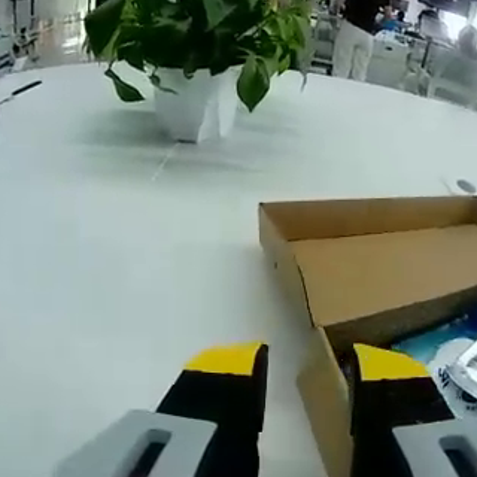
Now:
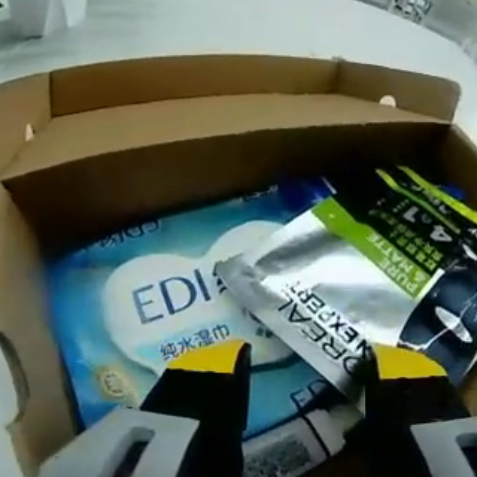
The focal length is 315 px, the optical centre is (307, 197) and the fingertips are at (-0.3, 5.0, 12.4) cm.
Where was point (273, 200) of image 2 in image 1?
[465, 324]
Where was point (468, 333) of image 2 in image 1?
out of view
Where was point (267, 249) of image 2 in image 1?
[471, 356]
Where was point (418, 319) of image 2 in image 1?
out of view
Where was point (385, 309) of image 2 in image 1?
out of view
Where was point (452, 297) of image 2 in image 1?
out of view
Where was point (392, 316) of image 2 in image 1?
out of view
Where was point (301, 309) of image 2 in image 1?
out of view
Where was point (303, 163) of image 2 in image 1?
out of view
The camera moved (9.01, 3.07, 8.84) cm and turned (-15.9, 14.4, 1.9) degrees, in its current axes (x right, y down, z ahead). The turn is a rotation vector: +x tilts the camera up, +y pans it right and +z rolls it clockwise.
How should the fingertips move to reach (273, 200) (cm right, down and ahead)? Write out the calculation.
In image 1: (465, 324)
Lens distortion: too large to triangulate
Depth by eye ~ 17.7 cm
Right of the camera = (x - centre x) * depth / focal length = (273 - 307) * 17.7 / 315 = -1.9 cm
Down from the camera = (y - centre y) * depth / focal length = (200 - 197) * 17.7 / 315 = 0.2 cm
Offset = (right, down, depth) - fingertips = (-1.9, 0.2, 17.7) - (-0.3, 5.0, 12.4) = (-1.6, -4.8, 5.3) cm
Between the fingers? no
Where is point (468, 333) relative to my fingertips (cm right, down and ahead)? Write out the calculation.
In image 1: out of view, so can't triangulate
Depth by eye ~ 13.2 cm
Right of the camera ~ 8.1 cm
Down from the camera ~ 6.8 cm
Offset = (right, down, depth) - fingertips = (8.1, 6.8, 13.2) - (-0.3, 5.0, 12.4) = (8.4, 1.8, 0.8) cm
Between the fingers? no
